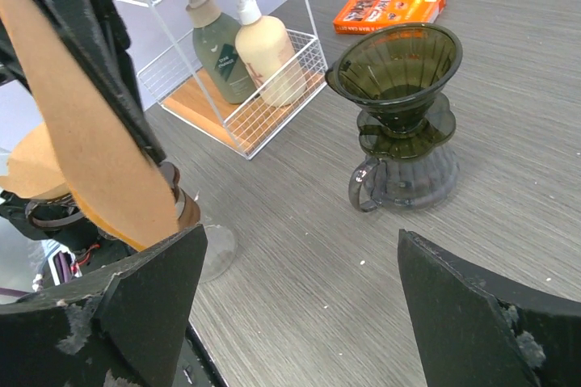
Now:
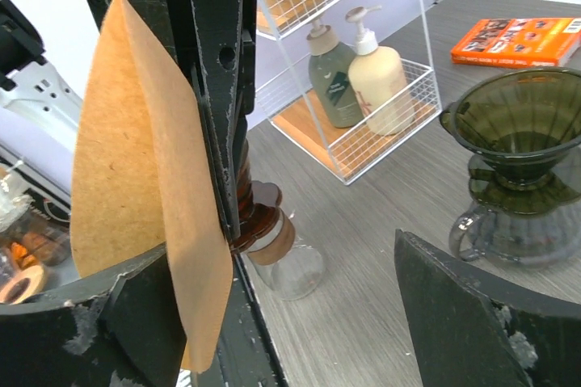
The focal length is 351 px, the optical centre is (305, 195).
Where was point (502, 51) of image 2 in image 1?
[377, 19]
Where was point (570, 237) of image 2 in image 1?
[446, 175]
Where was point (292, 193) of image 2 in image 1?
[193, 175]
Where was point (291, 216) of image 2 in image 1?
[196, 199]
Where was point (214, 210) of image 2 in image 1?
moved
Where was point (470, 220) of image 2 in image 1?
[364, 172]
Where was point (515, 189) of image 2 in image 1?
[398, 138]
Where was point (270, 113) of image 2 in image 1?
[159, 96]
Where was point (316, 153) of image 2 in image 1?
[213, 132]
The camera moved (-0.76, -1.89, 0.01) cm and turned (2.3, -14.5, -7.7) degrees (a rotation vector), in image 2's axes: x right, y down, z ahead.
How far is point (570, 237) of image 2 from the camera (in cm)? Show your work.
Same point in image 1: (446, 175)
Lens distortion: small
Corrected for the turn = (446, 175) rotated by (-2.3, 14.5, 7.7) degrees = (564, 216)
Shift in y = 216 - 237 = -21 px
Pixels from centre = 216 - 195 = 21 px
Depth = (focal length * move down - pixels from centre * move ahead) / shift = (351 * (-1.89) - 21 * 0.01) / (-21) = (-663.39 - 0.21) / (-21) = -663.6 / (-21) = 31.6 cm
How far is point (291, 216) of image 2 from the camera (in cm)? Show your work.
Same point in image 1: (196, 199)
Lens distortion: small
Corrected for the turn = (196, 199) rotated by (-2.3, 14.5, 7.7) degrees = (287, 204)
Shift in y = 204 - 216 = -12 px
Pixels from centre = 204 - 195 = 9 px
Depth = (focal length * move down - pixels from centre * move ahead) / shift = (351 * (-1.89) - 9 * 0.01) / (-12) = (-663.39 - 0.09) / (-12) = -663.48 / (-12) = 55.3 cm
